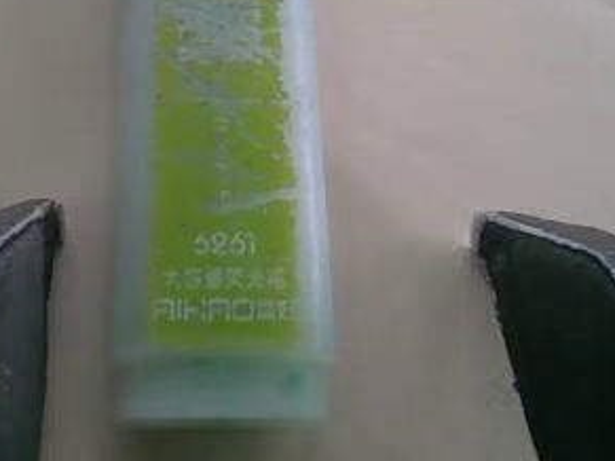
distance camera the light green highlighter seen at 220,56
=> Roughly 9.6 centimetres from the viewpoint.
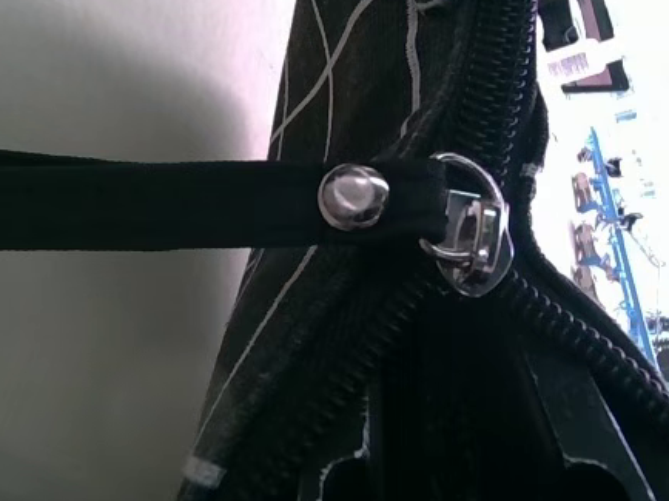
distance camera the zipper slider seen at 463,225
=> Roughly 6.6 centimetres from the viewpoint.
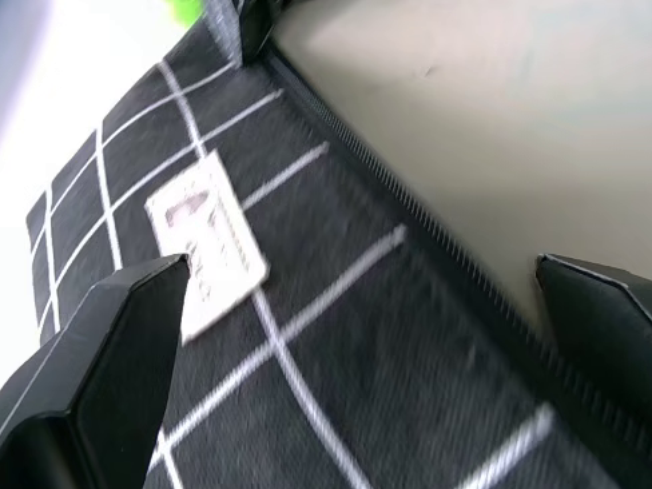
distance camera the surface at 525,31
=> Roughly 12.3 centimetres from the viewpoint.
